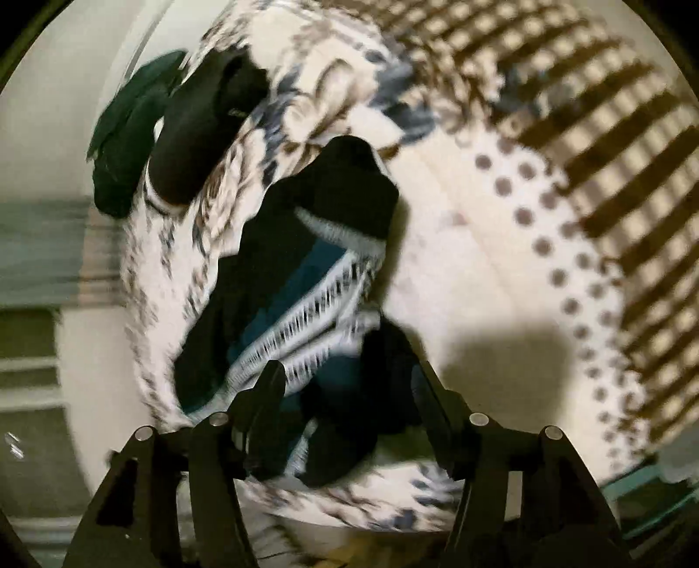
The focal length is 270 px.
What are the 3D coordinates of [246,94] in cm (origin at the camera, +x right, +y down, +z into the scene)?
(-13.4, -26.6, 25.7)

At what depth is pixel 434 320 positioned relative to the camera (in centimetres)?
16.9

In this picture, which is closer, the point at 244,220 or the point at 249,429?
the point at 249,429

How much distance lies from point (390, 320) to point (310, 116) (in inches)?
8.28

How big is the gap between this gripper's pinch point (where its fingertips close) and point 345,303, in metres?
0.054

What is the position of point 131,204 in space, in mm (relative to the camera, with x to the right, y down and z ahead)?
(-1257, -538, 1102)

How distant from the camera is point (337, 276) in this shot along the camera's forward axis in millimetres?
164

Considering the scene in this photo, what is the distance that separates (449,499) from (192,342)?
1.235ft

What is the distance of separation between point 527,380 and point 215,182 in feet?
1.460

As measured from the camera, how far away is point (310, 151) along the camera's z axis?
0.225 meters

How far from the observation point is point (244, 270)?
221mm

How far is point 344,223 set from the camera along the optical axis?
0.151m

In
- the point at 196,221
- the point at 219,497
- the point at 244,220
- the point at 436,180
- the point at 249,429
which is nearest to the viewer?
the point at 219,497

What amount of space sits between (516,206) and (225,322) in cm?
28.4

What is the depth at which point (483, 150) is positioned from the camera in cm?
13.5

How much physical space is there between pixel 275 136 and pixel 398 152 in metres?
0.163

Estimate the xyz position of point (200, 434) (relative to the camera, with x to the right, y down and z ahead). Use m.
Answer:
(-0.044, 0.041, 0.064)

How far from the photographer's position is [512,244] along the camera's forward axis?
0.133 metres

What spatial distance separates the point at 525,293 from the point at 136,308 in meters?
1.290

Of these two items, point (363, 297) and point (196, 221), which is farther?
point (196, 221)

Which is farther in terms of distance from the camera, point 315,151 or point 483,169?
point 315,151

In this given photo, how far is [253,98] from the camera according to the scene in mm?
267

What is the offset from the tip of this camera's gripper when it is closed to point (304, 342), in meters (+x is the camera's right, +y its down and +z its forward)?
(-0.035, -0.003, 0.068)

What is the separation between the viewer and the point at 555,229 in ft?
0.377

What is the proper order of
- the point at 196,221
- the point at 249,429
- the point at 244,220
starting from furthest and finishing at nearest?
1. the point at 196,221
2. the point at 244,220
3. the point at 249,429

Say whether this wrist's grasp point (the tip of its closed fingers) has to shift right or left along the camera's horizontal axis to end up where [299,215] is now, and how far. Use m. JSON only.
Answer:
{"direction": "left", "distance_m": 0.033}

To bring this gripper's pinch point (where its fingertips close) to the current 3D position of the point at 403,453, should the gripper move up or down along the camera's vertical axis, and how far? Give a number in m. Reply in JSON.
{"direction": "down", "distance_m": 0.098}
